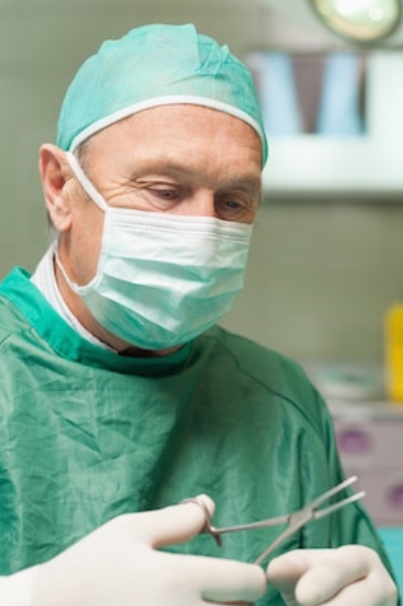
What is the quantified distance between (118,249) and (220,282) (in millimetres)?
136

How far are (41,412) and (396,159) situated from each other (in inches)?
113

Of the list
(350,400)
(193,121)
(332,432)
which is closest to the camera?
(193,121)

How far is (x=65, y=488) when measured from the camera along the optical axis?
1211mm

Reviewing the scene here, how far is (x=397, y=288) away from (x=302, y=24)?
7.18 ft

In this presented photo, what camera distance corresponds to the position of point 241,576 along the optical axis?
3.18 feet

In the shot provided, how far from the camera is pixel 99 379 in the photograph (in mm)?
1255

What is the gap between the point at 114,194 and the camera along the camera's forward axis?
1253 mm

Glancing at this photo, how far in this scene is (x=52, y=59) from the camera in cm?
404

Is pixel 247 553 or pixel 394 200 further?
pixel 394 200

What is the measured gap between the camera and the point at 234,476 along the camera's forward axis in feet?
4.33

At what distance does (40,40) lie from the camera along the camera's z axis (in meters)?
4.04

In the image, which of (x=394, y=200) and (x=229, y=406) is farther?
(x=394, y=200)

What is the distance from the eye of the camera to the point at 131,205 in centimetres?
125

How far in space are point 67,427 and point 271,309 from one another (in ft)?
9.33

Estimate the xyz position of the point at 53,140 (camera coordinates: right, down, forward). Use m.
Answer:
(-0.58, -0.64, 3.99)

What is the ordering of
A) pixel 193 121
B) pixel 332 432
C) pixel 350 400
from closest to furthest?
pixel 193 121 → pixel 332 432 → pixel 350 400

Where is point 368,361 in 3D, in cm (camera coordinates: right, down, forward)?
(67, 23, 402)

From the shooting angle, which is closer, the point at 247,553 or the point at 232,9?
the point at 247,553

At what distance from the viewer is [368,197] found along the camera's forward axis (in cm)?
394

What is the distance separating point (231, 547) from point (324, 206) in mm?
2824

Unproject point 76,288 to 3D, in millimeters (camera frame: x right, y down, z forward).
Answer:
(-159, -19, 1294)

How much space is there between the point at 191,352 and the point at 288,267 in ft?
8.65
